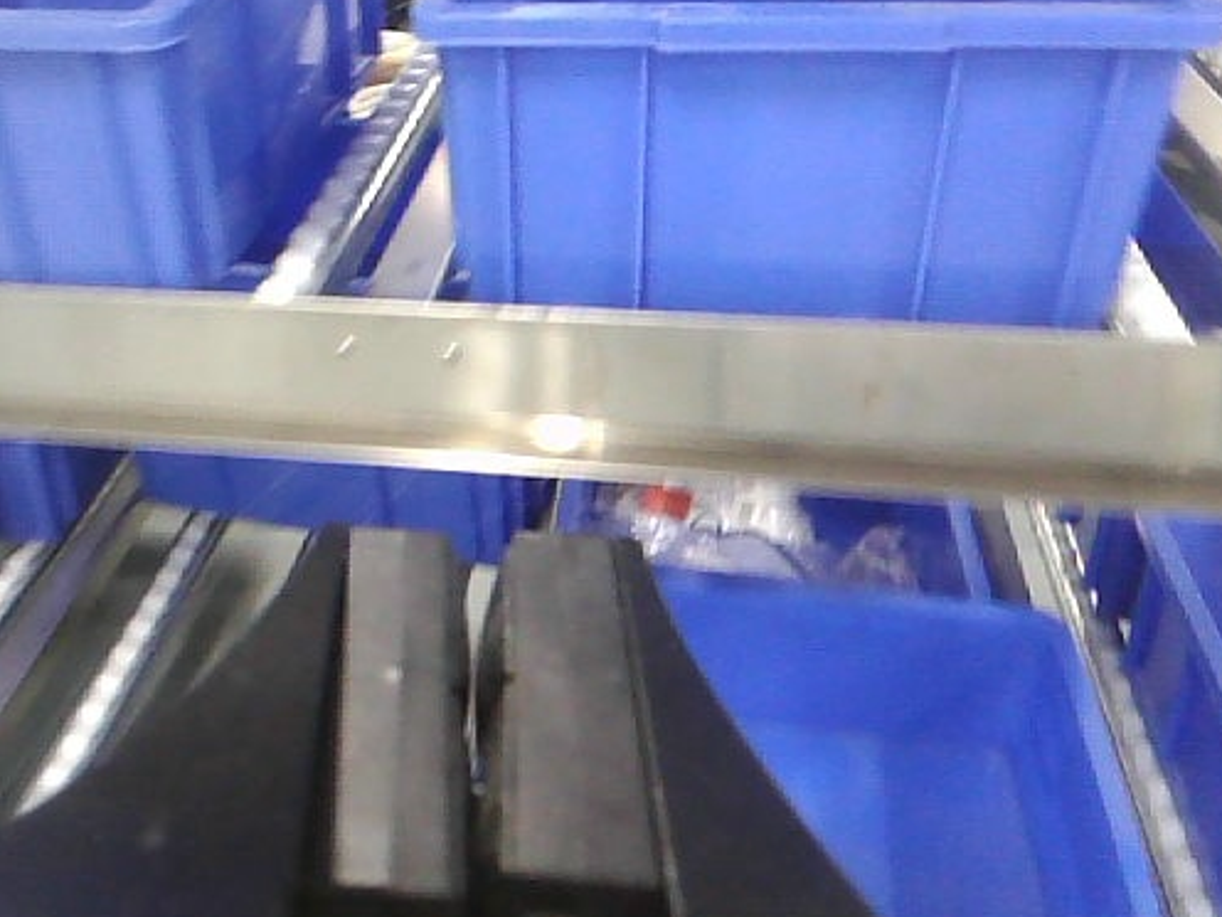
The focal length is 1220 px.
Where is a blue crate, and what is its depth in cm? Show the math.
Position in the image: (851, 80)
Edge pixels: (442, 50), (1171, 81)
Span in pixels = √((1171 - 442)² + (81 - 50)²) = 730 px
Real span ≈ 31.8 cm
Distance = focal length · real span / span in pixels = 1220 · 31.8 / 730 = 53.1 cm
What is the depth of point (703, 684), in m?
0.095
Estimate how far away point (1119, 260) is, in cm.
58.1
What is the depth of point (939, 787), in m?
0.916
